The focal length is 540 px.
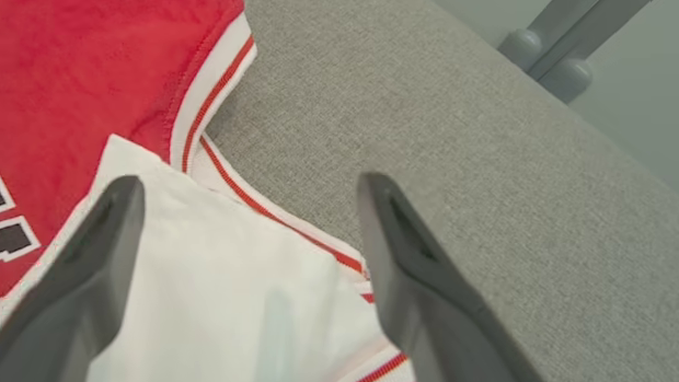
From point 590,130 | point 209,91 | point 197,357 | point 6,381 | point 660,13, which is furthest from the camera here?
point 660,13

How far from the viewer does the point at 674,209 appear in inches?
12.44

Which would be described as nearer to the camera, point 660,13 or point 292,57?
point 292,57

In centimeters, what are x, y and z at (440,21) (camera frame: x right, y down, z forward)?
(5.7, -9.8, 32.0)

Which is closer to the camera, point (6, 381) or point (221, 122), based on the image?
point (6, 381)

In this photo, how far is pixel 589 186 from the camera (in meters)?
0.296

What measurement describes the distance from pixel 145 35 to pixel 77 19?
0.073 feet

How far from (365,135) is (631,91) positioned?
0.435 meters

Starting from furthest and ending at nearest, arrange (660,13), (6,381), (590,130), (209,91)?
(660,13), (590,130), (209,91), (6,381)

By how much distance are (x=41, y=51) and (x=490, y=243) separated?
188 millimetres

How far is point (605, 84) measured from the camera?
0.585 meters

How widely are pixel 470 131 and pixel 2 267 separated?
213 millimetres

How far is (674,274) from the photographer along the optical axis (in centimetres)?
28.8

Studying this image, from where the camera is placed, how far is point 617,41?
1.811 feet

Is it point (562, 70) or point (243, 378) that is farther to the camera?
point (562, 70)

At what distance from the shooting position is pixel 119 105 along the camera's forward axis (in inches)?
6.17

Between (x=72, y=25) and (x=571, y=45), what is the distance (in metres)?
0.528

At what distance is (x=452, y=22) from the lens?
324 millimetres

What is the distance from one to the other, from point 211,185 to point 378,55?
0.410ft

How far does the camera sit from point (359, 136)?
9.36 inches

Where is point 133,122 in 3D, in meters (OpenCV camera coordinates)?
(-0.063, -0.021, 0.157)

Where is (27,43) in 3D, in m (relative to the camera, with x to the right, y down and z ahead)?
(-0.094, -0.045, 0.148)

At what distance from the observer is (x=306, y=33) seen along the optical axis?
25.6cm
